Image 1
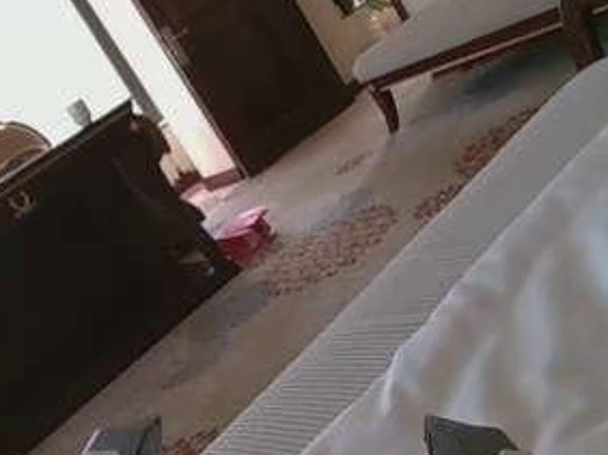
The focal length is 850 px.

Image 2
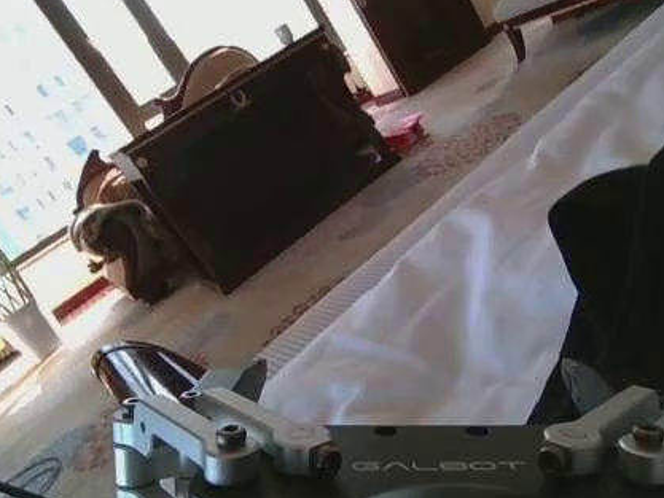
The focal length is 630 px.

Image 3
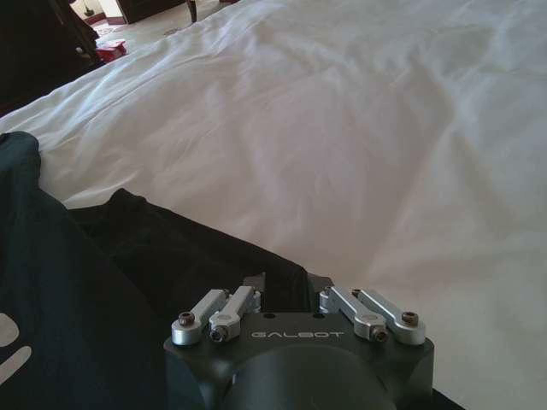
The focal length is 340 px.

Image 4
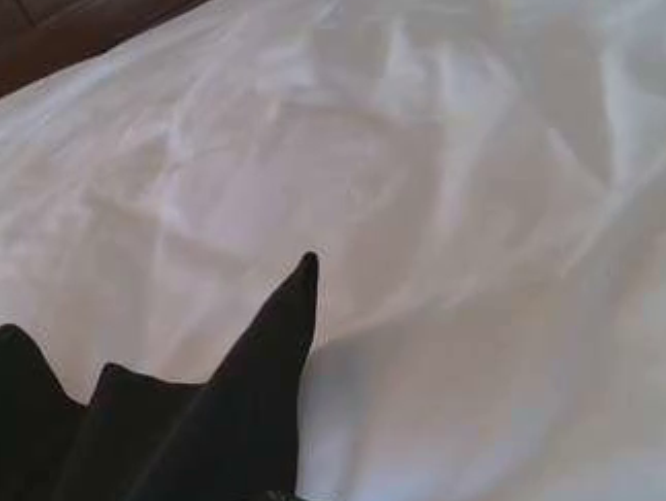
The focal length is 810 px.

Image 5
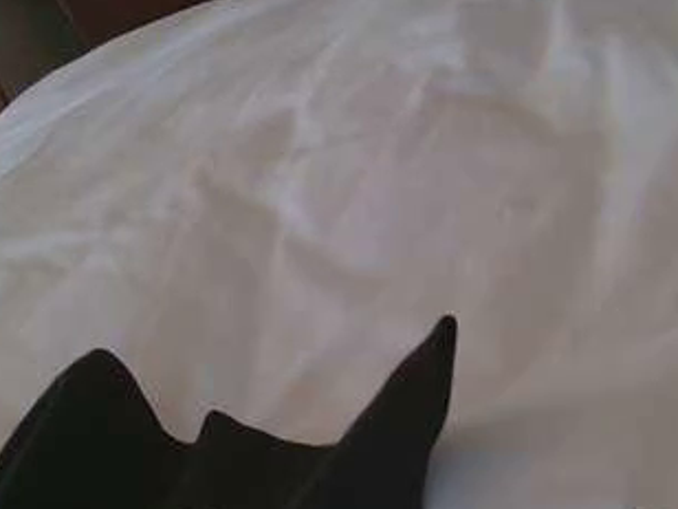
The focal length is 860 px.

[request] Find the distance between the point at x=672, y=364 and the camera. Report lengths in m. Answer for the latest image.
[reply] 0.28 m
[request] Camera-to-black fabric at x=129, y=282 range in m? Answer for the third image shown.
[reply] 0.23 m
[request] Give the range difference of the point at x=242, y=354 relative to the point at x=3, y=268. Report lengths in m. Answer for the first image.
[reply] -0.40 m
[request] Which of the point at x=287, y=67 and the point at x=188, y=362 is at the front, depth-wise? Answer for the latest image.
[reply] the point at x=188, y=362
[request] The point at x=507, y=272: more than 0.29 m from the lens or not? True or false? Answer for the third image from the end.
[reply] false
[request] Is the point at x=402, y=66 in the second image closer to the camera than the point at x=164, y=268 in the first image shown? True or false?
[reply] false
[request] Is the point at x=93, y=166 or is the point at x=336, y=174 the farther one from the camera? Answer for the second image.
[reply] the point at x=93, y=166
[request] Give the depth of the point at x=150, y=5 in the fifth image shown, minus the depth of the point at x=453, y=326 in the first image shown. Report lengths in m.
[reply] 2.41 m
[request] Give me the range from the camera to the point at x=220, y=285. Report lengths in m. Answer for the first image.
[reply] 3.36 m
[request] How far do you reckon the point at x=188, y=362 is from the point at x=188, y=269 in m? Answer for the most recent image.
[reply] 0.10 m
